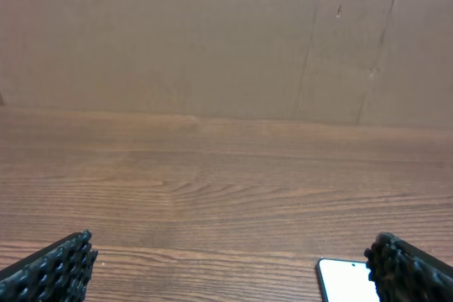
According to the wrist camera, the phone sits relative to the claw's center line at 16.6 cm down.
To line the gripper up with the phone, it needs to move 12.5 cm right.
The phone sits 26.8 cm from the camera.
